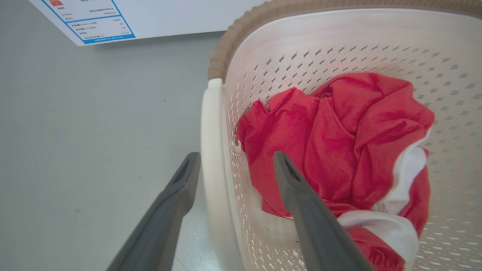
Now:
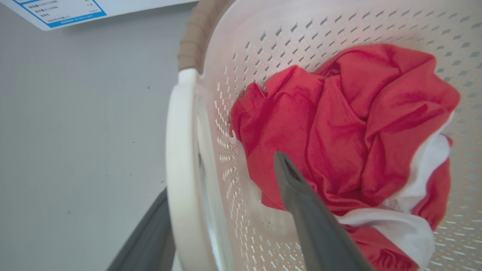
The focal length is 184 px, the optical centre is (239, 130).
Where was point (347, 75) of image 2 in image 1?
[338, 96]
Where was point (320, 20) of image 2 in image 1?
[315, 51]
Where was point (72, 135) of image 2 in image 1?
[91, 138]
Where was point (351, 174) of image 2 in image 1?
[344, 182]
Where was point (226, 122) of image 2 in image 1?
[233, 133]
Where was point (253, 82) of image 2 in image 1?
[258, 100]
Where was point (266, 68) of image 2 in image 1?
[270, 88]
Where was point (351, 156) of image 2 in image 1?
[343, 165]
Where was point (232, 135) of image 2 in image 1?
[237, 144]
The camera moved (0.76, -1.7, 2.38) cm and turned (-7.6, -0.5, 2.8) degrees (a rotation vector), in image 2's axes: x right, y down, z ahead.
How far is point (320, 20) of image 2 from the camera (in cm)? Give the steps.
Same point in image 1: (315, 51)
Lens distortion: small
Corrected for the turn = (315, 51) rotated by (7.6, 0.5, -2.8) degrees = (318, 16)
Shift in y = 16 - 20 = -4 px, too small to triangulate
Depth by eye ≈ 13.8 cm
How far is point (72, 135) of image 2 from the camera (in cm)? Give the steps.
Same point in image 1: (91, 138)
Lens distortion: too large to triangulate
Depth by eye ≈ 21.7 cm
